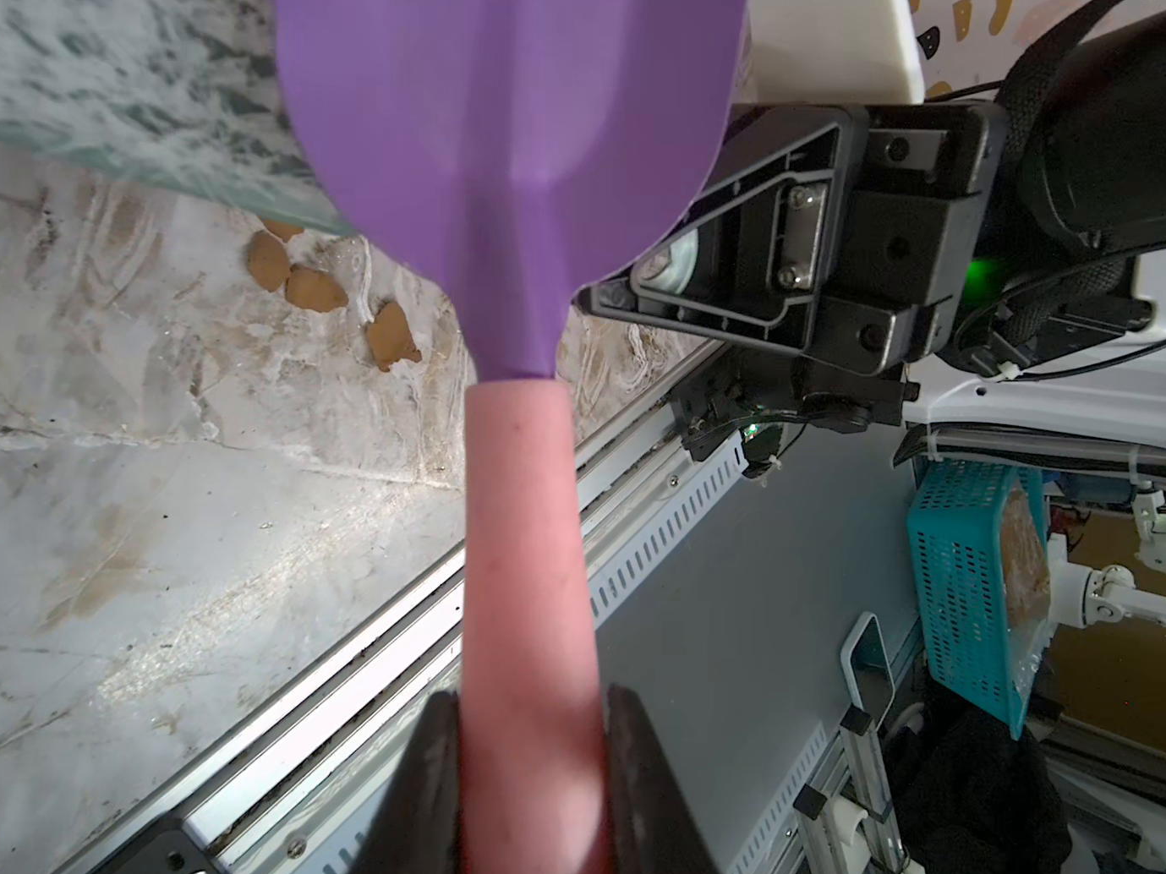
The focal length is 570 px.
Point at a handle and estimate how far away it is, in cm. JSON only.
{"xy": [531, 685], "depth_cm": 7.6}
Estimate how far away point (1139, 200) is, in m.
0.169
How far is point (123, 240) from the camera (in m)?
0.264
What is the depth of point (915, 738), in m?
1.108
